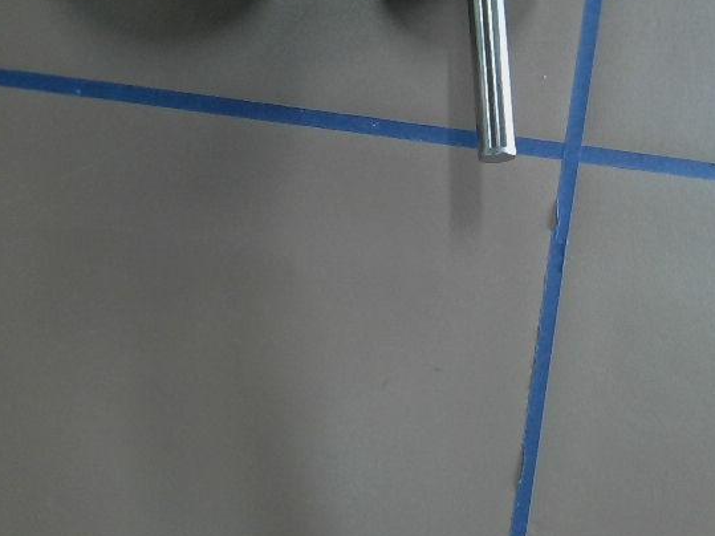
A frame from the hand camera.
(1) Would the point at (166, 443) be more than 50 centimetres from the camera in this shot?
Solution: no
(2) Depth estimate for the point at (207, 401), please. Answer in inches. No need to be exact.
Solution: 14 inches or so.
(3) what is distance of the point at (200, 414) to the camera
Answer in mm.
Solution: 361 millimetres, roughly.
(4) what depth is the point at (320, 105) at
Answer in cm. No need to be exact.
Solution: 36 centimetres or so.
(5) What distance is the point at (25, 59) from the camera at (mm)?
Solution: Its depth is about 349 millimetres.
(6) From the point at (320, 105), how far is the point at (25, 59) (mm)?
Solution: approx 167 millimetres
